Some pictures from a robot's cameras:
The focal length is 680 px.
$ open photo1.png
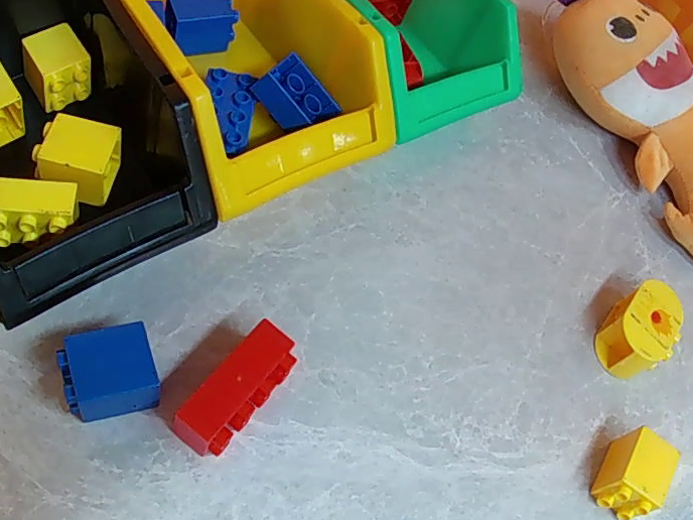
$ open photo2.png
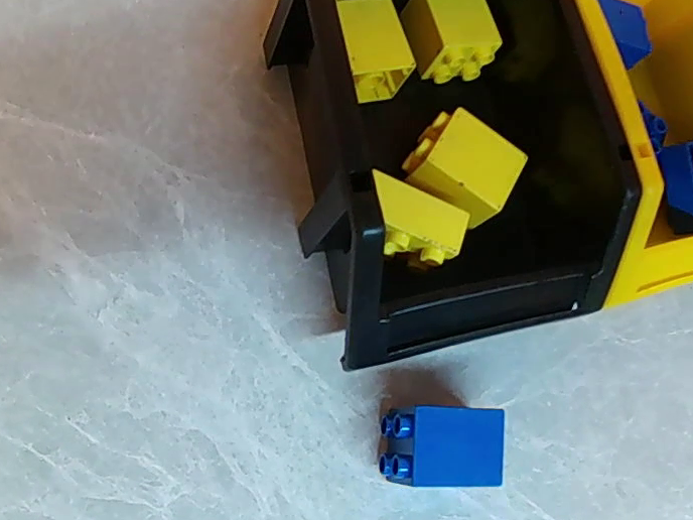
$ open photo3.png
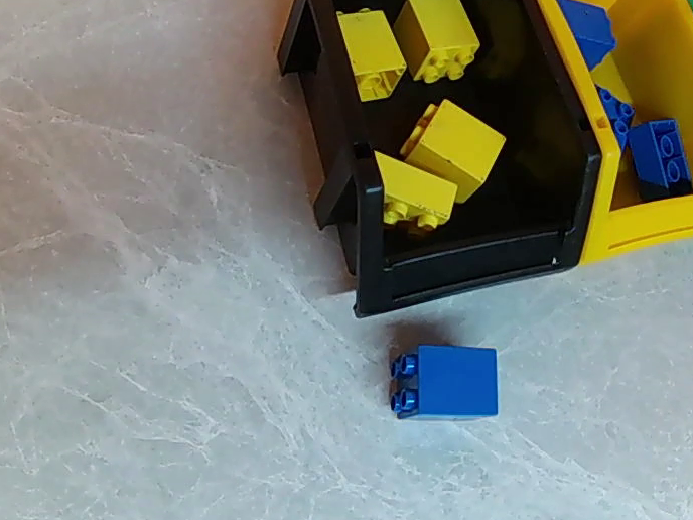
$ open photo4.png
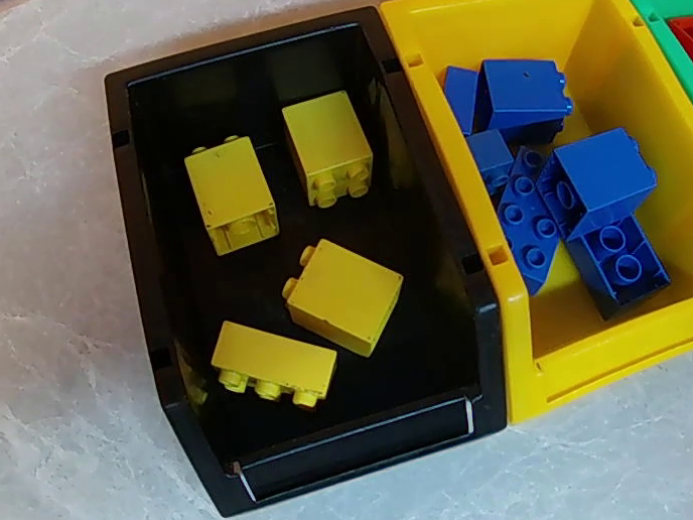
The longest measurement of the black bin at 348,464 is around 18.0 centimeters.
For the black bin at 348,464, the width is 11.9 centimeters.
